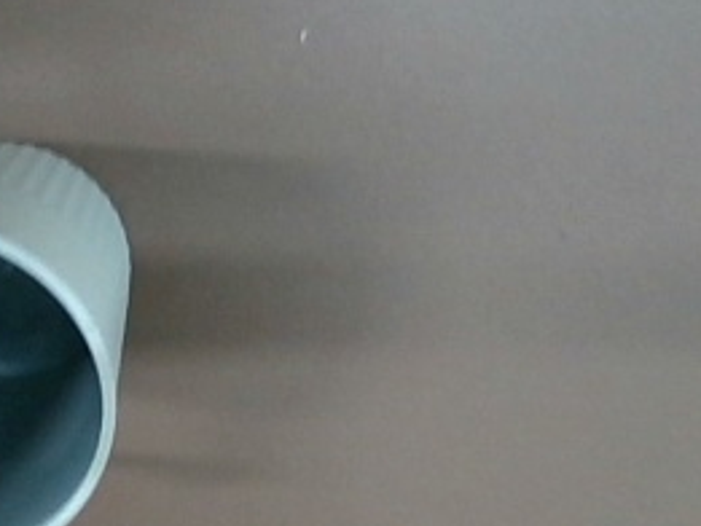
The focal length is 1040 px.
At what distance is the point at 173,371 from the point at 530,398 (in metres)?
0.113

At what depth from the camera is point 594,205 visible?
32.2 cm

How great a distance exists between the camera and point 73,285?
0.222 metres

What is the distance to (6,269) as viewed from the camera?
301 millimetres

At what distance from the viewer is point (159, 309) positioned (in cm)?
31.7

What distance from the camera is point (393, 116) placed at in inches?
12.00

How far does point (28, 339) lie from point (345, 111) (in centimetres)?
11.8

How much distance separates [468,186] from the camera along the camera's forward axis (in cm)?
31.5

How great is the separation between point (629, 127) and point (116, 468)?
18.9 cm

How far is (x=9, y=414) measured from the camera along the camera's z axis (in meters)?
0.292

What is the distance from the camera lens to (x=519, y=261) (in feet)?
1.069

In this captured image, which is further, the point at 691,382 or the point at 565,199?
the point at 691,382

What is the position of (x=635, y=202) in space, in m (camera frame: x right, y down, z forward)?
(0.083, -0.018, 0.324)

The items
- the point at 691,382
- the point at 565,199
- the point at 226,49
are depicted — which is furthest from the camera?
the point at 691,382

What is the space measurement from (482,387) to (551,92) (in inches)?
3.73

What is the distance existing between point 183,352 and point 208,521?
6.1 cm

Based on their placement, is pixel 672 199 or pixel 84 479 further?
pixel 672 199

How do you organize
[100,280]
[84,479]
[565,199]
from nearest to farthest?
[84,479] → [100,280] → [565,199]

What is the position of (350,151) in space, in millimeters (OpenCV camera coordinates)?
(-1, -33, 307)

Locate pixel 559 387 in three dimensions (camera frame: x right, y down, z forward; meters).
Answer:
(0.064, 0.039, 0.342)

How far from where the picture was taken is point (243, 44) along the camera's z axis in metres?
0.292

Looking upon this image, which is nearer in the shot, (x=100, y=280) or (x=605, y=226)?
(x=100, y=280)

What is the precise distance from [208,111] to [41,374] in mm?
96
